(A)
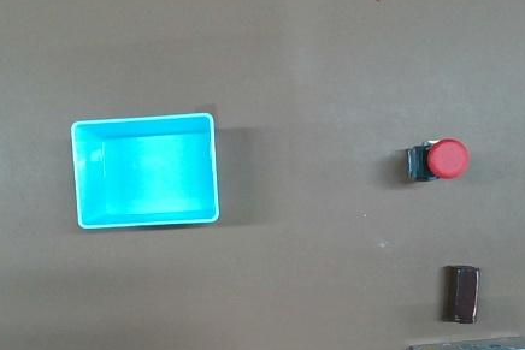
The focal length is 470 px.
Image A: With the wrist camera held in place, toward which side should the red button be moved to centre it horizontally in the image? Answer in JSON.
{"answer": "left"}
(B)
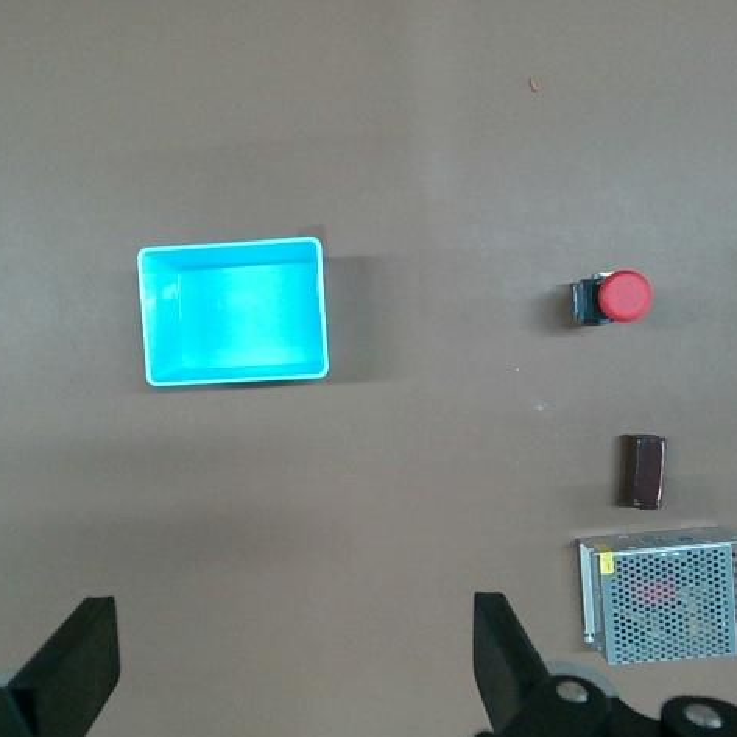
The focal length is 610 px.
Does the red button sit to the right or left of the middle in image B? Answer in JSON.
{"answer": "right"}
